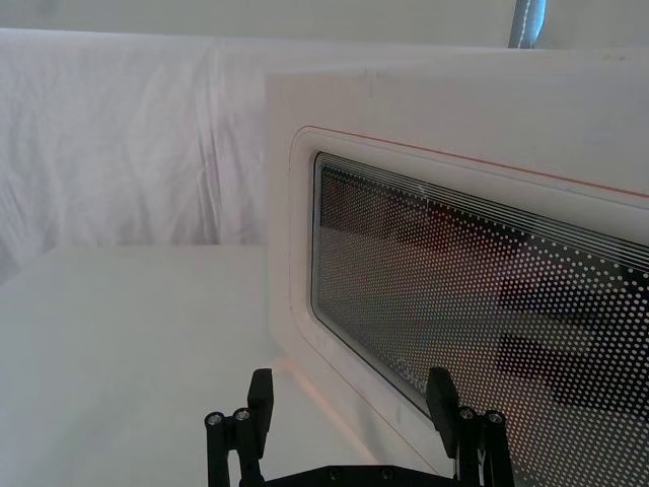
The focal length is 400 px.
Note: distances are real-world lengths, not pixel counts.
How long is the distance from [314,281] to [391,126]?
0.467ft

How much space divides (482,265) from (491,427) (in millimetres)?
65

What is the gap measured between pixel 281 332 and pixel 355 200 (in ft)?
0.54

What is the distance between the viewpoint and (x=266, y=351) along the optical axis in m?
0.39

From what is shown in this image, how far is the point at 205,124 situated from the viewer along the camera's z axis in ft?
2.06

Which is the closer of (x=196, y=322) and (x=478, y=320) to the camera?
(x=478, y=320)

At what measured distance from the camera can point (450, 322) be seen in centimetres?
19.4

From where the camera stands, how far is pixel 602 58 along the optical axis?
116mm

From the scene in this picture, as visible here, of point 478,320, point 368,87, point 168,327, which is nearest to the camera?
point 478,320

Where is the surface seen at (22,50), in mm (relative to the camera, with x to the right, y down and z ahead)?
(-436, -277, 570)

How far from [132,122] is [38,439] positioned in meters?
0.47

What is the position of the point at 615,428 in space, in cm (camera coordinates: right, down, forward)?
(10.3, 6.6, 14.3)

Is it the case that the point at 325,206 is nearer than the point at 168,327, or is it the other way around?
the point at 325,206

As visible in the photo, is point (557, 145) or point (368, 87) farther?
point (368, 87)

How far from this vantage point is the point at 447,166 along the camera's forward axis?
172mm

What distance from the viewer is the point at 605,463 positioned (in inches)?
5.80

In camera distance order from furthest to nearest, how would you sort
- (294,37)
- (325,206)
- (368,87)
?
1. (294,37)
2. (325,206)
3. (368,87)

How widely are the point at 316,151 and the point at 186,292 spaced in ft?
1.00

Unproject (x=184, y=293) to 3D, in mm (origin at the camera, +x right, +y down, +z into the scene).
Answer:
(-174, 60, 485)

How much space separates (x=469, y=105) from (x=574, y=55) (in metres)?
0.04

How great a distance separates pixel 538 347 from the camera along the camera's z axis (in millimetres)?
162

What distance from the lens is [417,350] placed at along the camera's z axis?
219mm

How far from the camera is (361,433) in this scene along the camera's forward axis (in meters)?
0.28
